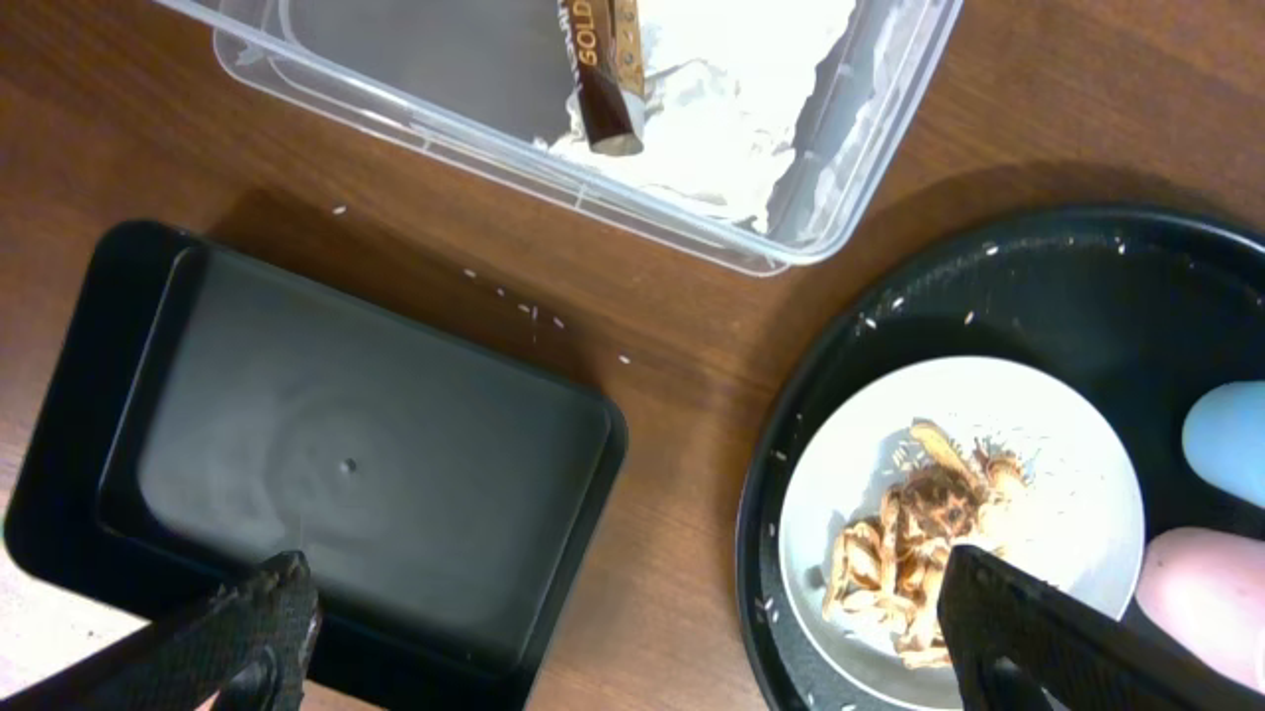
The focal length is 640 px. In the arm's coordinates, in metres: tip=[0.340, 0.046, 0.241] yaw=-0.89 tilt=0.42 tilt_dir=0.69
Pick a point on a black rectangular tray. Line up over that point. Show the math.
Black rectangular tray: at (337, 467)
Where the gripper would land: (635, 403)
Offset right in the image: about -0.161 m
Offset up in the image: about -0.037 m
Image right, in the arm's axes = (cos(yaw), sin(yaw)) = (cos(-0.89), sin(-0.89)) = (0.629, -0.777)
Image up, in the arm's axes = (-sin(yaw), cos(yaw)) = (0.777, 0.629)
Move = offset right * image right + offset up * image up = -0.161 * (0.629, -0.777) + (-0.037) * (0.777, 0.629) = (-0.130, 0.102) m
Goal = tip + move = (0.340, 0.046) + (-0.130, 0.102) = (0.210, 0.148) m
Distance to move = sqrt((-0.130)^2 + 0.102^2) = 0.165 m
Already lined up (within 0.02 m)? 0.165 >= 0.02, so no
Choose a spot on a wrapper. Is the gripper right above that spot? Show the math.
Wrapper: at (603, 70)
Where the gripper would land: (635, 403)
Offset right in the image: about -0.015 m
Offset up in the image: about 0.156 m
Image right, in the arm's axes = (cos(yaw), sin(yaw)) = (cos(-0.89), sin(-0.89)) = (0.629, -0.777)
Image up, in the arm's axes = (-sin(yaw), cos(yaw)) = (0.777, 0.629)
Move = offset right * image right + offset up * image up = -0.015 * (0.629, -0.777) + 0.156 * (0.777, 0.629) = (0.112, 0.110) m
Goal = tip + move = (0.340, 0.046) + (0.112, 0.110) = (0.452, 0.156) m
Distance to move = sqrt(0.112^2 + 0.110^2) = 0.157 m
Lined up (within 0.02 m)? 0.157 >= 0.02, so no
